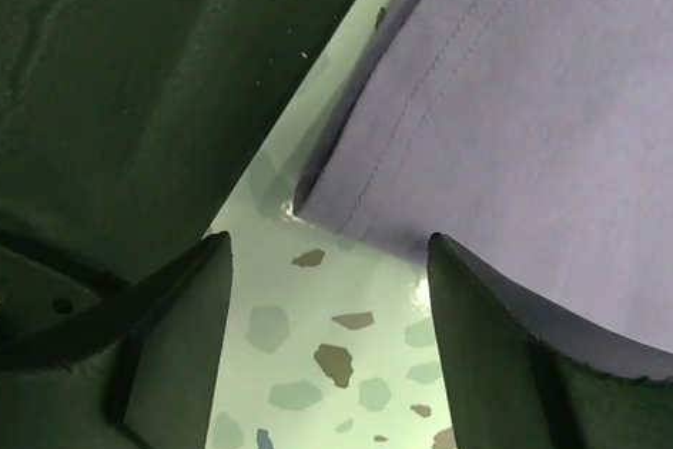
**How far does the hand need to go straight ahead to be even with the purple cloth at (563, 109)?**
Around 3.6 centimetres forward.

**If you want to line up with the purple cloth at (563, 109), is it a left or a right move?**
The purple cloth at (563, 109)? right.

